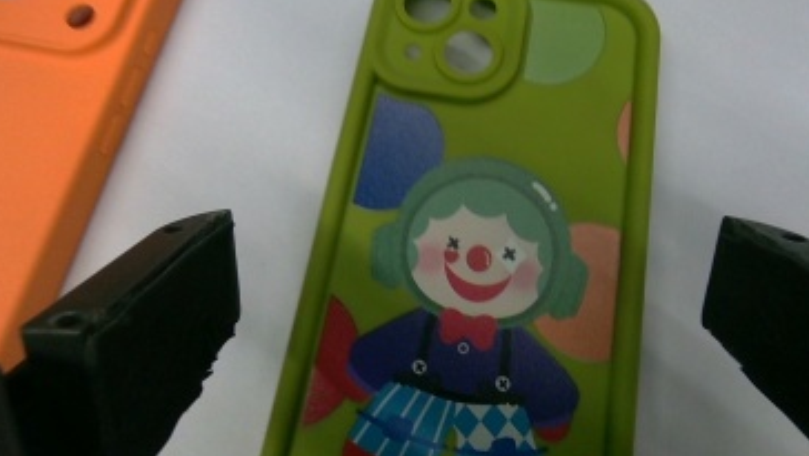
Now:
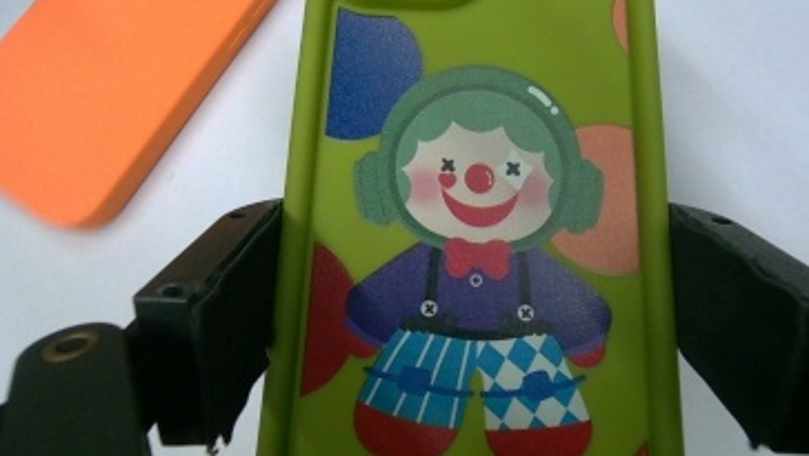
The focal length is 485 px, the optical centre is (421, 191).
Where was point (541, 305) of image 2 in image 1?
moved
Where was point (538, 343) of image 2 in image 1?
moved
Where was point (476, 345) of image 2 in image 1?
moved
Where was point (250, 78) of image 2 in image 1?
[142, 185]
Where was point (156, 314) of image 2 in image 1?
on the gripper
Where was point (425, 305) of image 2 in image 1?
moved
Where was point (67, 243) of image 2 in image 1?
out of view
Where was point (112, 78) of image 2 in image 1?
out of view
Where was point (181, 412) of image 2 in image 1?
on the gripper
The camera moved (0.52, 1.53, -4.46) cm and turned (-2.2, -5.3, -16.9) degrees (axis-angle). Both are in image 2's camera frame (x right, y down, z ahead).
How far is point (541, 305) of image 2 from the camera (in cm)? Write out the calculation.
Match in image 1: it moved, so can't triangulate
Estimated depth: about 7.8 cm
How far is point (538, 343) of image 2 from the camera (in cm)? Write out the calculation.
Match in image 1: it moved, so can't triangulate
Estimated depth: about 7.6 cm
